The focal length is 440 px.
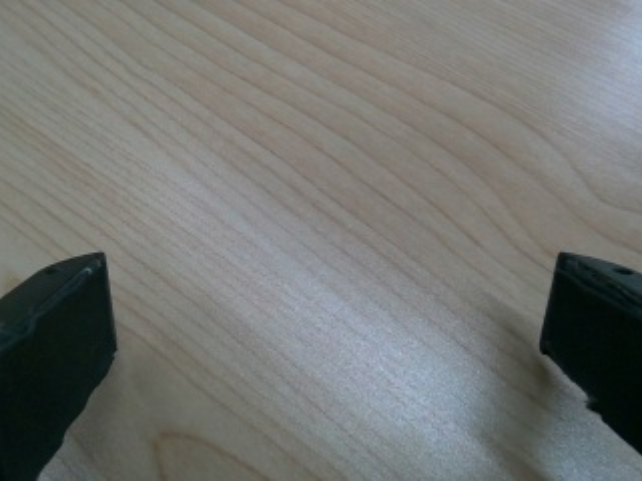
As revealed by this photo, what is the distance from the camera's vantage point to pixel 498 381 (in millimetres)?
101

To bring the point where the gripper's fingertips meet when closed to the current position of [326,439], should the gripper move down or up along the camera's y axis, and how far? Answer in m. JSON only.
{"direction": "down", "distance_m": 0.036}

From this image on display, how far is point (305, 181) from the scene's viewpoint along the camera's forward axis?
12.5 centimetres

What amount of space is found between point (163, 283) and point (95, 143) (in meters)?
0.06

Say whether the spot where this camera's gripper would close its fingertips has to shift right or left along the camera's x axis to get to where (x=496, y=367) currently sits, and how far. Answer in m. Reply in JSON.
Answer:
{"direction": "right", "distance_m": 0.040}

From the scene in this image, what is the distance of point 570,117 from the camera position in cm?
14.0

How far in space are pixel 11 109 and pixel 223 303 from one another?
0.333ft

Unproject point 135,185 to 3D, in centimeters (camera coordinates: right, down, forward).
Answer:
(-5.4, -1.6, 12.2)

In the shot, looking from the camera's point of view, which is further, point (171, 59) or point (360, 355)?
point (171, 59)

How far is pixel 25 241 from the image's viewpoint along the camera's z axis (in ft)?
0.37

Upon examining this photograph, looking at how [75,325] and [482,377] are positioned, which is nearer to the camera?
[75,325]

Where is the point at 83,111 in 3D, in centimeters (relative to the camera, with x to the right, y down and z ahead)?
(-7.7, -4.2, 13.5)

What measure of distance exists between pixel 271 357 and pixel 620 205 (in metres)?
0.10

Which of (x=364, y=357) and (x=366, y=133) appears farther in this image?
(x=366, y=133)

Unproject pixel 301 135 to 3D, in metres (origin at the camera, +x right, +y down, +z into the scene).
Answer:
(-0.006, -0.032, 0.133)

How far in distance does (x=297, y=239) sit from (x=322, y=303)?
0.062 ft

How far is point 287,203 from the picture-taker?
121 millimetres

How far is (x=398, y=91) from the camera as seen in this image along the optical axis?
143 millimetres

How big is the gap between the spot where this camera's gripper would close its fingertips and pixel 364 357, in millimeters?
25

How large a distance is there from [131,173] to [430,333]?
9.4cm

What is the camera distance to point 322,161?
0.422 ft

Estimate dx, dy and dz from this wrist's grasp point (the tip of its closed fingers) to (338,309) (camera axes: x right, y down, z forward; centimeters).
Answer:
(0.4, 1.1, -0.5)

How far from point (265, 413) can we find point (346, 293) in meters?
0.03

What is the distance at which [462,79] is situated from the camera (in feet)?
0.48

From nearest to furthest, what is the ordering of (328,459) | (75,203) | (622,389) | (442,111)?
(622,389) → (328,459) → (75,203) → (442,111)

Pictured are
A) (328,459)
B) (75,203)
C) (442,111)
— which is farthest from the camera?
(442,111)

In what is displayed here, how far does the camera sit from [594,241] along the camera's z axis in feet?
0.39
